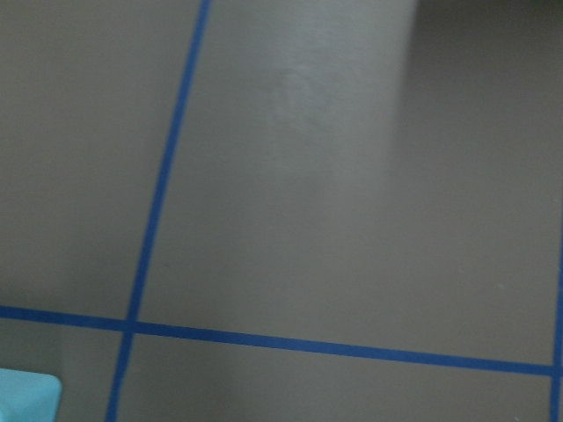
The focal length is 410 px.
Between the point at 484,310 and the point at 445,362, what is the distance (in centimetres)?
6.1

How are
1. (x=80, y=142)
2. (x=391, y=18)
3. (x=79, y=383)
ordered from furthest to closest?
(x=391, y=18) → (x=80, y=142) → (x=79, y=383)

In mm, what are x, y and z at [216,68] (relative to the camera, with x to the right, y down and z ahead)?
(-63, -137, 394)

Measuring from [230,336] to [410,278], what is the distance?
0.175m

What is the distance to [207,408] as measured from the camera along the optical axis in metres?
0.355

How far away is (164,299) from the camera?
1.192 ft

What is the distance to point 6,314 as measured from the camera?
0.353m

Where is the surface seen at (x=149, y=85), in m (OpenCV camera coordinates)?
(-0.126, -0.118, 0.387)

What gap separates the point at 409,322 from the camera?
37.7cm

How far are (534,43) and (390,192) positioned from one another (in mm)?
224

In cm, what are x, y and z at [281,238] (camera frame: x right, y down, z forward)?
(0.0, 2.7, 37.8)

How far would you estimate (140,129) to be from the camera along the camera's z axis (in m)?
0.381

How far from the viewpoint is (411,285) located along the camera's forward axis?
381 millimetres

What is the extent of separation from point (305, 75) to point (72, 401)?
364 millimetres

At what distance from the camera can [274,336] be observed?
0.367m

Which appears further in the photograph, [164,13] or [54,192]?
[164,13]

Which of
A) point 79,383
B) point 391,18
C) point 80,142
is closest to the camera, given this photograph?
point 79,383

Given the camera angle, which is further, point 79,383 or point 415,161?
point 415,161

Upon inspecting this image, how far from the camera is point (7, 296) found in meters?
0.354

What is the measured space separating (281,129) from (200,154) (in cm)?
8.0

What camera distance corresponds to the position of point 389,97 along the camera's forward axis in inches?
15.83

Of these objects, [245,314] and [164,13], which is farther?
[164,13]

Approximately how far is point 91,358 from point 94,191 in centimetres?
14.8
